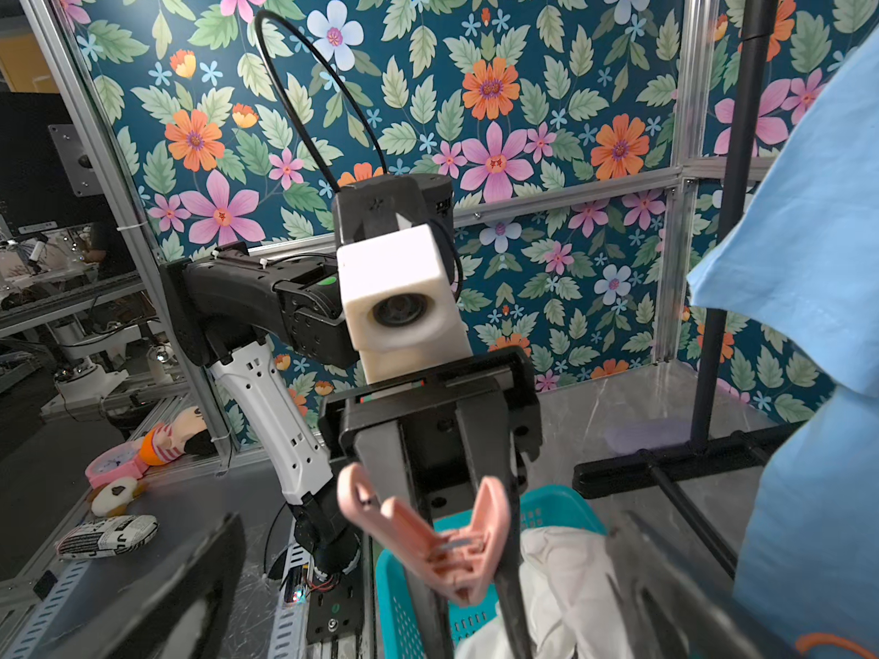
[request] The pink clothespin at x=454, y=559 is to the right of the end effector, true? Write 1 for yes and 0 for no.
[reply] 1
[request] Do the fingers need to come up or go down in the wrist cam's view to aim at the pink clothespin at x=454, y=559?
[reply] down
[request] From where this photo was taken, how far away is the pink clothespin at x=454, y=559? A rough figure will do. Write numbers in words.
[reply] eleven centimetres
